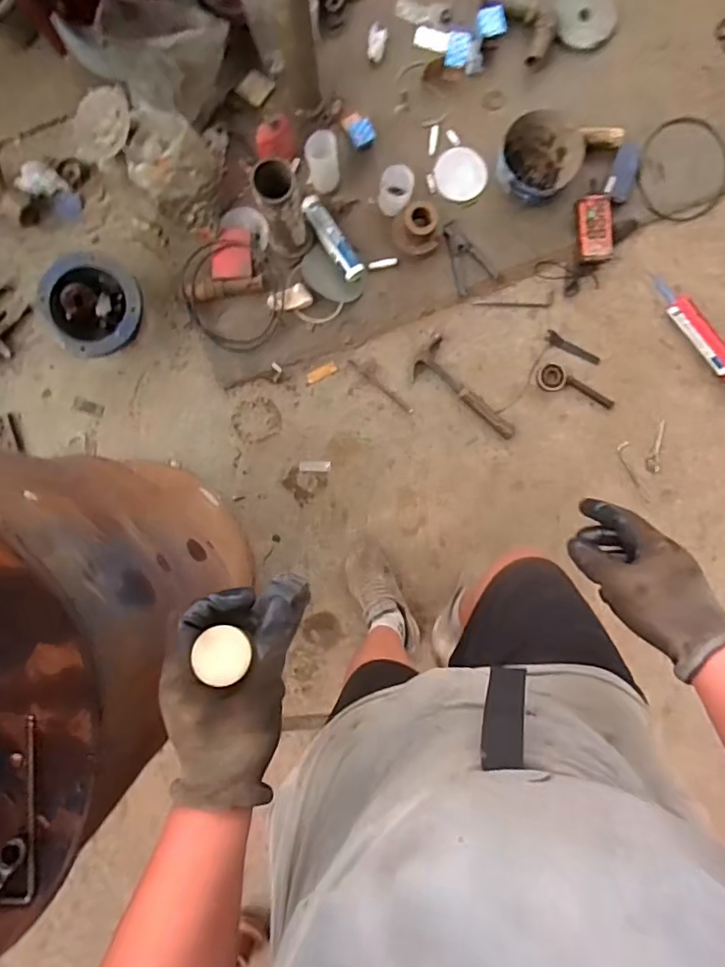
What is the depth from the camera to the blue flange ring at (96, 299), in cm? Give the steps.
Edge pixels: (37, 305), (143, 305)
True size parallel to the image plane ≈ 24.2 cm
Apparent size = 143 − 37 = 106 px
Focal length ≈ 560 px
Distance = focal length × true size / apparent size = 560 × 24.2 / 106 = 127.8 cm
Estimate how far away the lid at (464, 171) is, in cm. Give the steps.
Edge pixels: (460, 145), (460, 203)
True size parallel to the image plane ≈ 14.3 cm
Apparent size = 203 − 145 = 58 px
Distance = focal length × true size / apparent size = 560 × 14.3 / 58 = 138.1 cm
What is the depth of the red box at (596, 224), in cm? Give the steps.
Edge pixels: (593, 194), (595, 263)
True size parallel to the image plane ≈ 17.3 cm
Apparent size = √((595 − 593)² + (263 − 194)²) = 69 px
Distance = focal length × true size / apparent size = 560 × 17.3 / 69 = 140.4 cm
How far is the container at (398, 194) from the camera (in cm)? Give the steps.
Edge pixels: (402, 164), (388, 217)
True size parallel to the image plane ≈ 13.1 cm
Apparent size = √((402 − 388)² + (217 − 164)²) = 55 px
Distance = focal length × true size / apparent size = 560 × 13.1 / 55 = 133.4 cm
